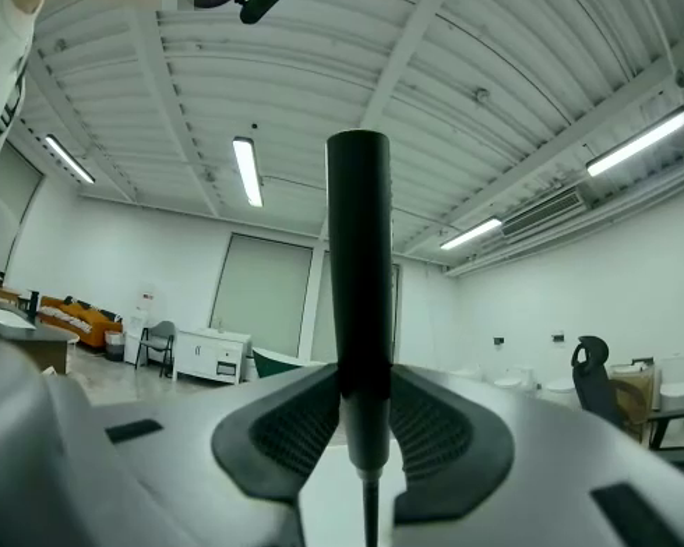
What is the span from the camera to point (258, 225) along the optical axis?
11.743 feet

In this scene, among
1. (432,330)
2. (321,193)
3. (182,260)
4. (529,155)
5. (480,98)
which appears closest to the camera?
(480,98)

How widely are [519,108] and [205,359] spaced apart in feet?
15.038

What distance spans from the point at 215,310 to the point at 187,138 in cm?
262.9

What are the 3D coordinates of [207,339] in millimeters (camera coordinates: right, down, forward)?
(-1920, 948, 2728)

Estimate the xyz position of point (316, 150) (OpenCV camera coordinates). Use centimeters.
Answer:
(-30.4, -133.9, 208.6)

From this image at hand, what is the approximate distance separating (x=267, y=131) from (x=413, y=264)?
357.8 cm

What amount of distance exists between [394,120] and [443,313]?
378.0 centimetres

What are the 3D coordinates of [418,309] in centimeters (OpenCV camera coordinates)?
(151.8, 73.2, 404.6)

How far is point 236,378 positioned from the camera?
2.744 m

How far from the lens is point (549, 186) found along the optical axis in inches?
69.74

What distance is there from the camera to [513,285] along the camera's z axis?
9.843ft

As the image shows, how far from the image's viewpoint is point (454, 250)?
3.815 meters

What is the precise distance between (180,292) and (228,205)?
1.682 metres

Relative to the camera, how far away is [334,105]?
1536 mm

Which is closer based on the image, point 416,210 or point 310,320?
point 416,210

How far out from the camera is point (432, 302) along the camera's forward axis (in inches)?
163.27

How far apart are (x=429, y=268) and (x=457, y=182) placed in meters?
2.427

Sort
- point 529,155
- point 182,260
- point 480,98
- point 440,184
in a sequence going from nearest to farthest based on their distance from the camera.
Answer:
point 480,98 → point 529,155 → point 440,184 → point 182,260

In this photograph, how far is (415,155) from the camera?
1.955 metres

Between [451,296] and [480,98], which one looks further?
[451,296]

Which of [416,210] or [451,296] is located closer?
[416,210]

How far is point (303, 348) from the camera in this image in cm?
353.5
